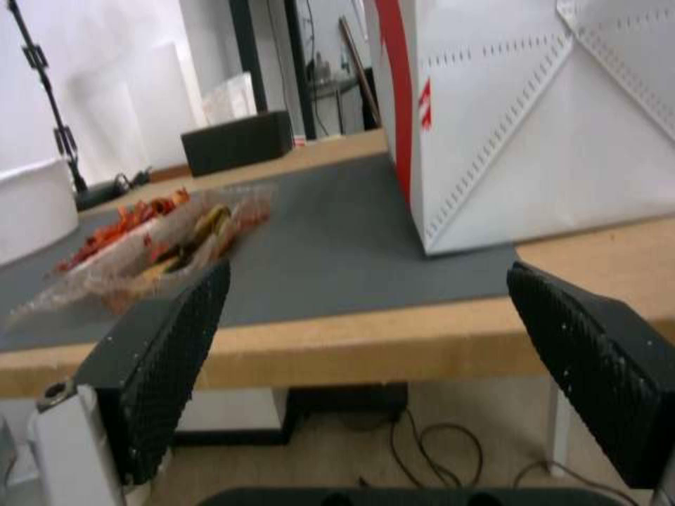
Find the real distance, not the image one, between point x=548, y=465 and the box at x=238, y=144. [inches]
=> That's roughly 40.4 in.
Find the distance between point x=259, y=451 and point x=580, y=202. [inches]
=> About 47.0 in, straight-line.
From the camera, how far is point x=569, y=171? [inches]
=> Approximately 8.8 in.
